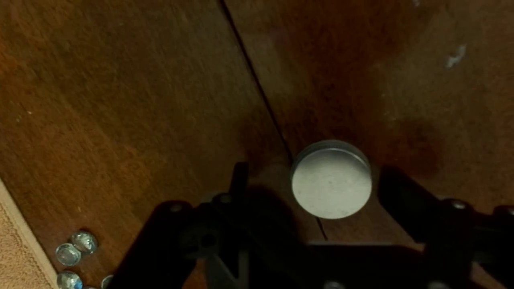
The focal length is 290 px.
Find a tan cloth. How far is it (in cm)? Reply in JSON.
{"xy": [20, 241], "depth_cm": 22.2}
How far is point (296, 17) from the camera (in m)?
0.141
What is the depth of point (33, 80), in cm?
17.7
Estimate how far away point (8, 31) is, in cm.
16.8
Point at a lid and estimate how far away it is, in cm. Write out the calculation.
Location: (331, 183)
Edge pixels: (290, 179), (372, 179)
Size in pixels = 372 - 290 = 82 px
Real size ≈ 4.1 cm
Depth = focal length * real size / size in pixels = 290 * 4.1 / 82 = 14.5 cm
